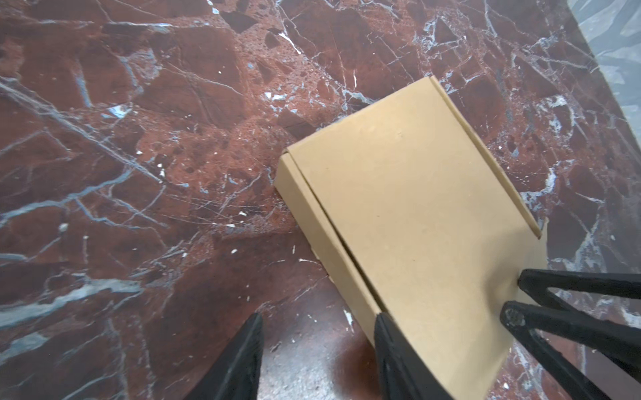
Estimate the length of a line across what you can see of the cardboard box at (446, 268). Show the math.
Physical size ≈ 17.6 cm
Edges: (347, 117), (505, 357)
Size in the image = √((505 − 347)² + (357 − 117)²) = 287 px
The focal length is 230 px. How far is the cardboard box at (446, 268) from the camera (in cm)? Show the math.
Depth = focal length × physical size ÷ size in the image = 230 × 17.6 ÷ 287 = 14.1 cm
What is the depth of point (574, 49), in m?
0.412
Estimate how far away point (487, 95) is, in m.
0.296
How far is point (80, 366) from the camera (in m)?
0.122
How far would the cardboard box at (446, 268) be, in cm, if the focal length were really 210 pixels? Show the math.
Depth = focal length × physical size ÷ size in the image = 210 × 17.6 ÷ 287 = 12.9 cm
